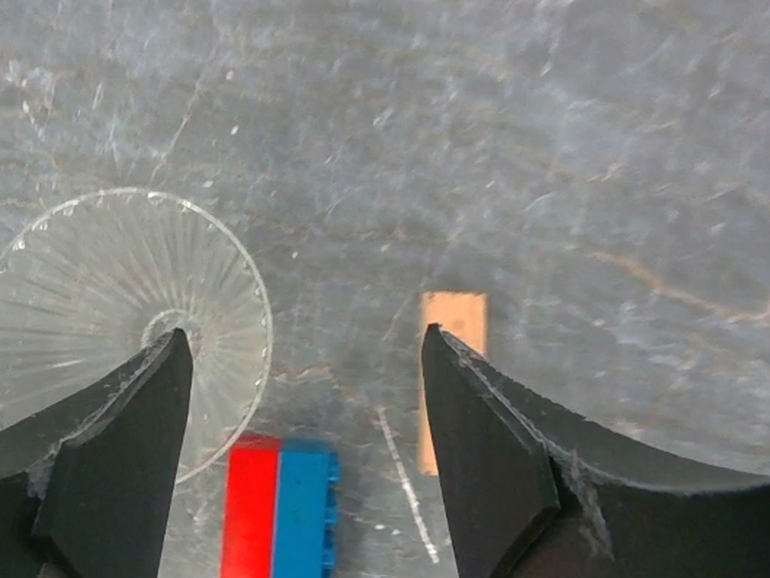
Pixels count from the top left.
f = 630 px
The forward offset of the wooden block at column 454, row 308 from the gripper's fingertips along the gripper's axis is 7.2 cm.
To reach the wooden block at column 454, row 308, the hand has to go right.
